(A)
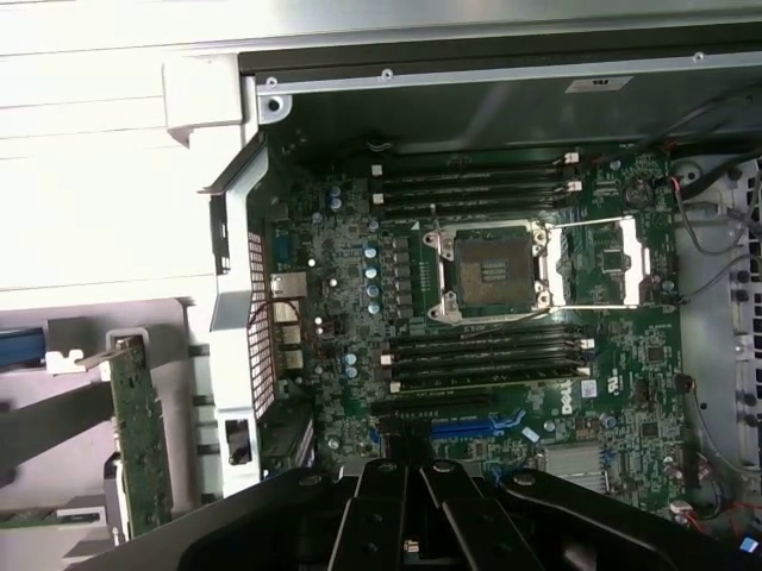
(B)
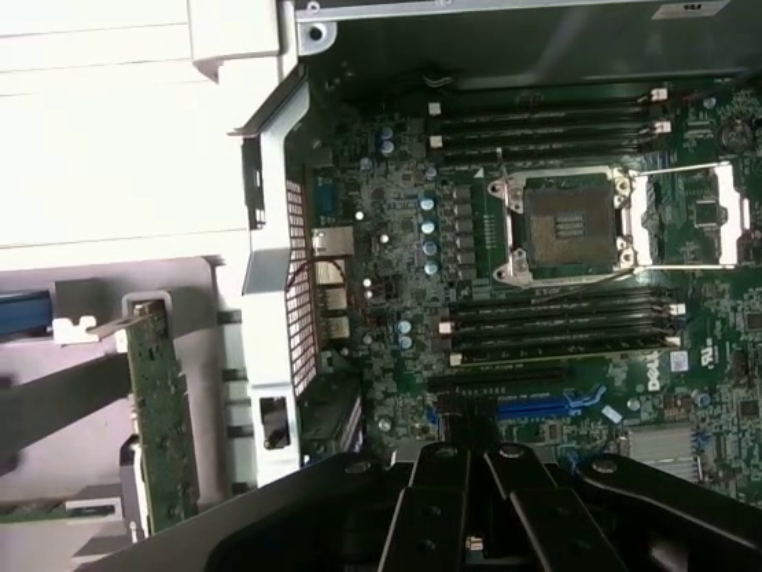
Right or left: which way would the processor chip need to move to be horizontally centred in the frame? left
